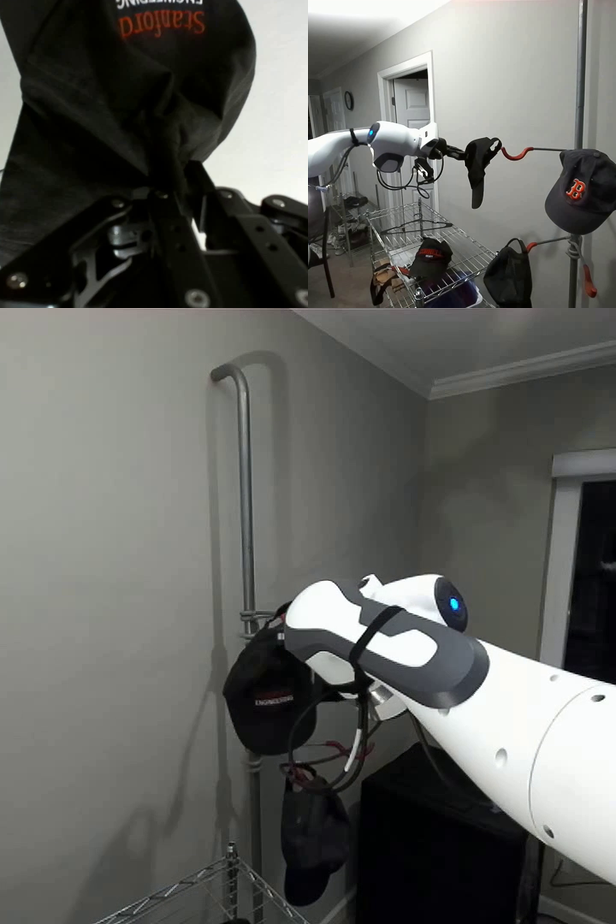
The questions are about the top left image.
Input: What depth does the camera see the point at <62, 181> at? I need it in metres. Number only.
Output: 0.176
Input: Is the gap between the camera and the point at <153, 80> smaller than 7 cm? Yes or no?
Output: no
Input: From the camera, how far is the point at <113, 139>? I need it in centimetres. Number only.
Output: 16.6
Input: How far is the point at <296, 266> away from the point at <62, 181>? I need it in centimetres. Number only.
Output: 13.0
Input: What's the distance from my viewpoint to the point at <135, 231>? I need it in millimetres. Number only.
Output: 121
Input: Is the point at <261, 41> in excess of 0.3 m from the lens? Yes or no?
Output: yes
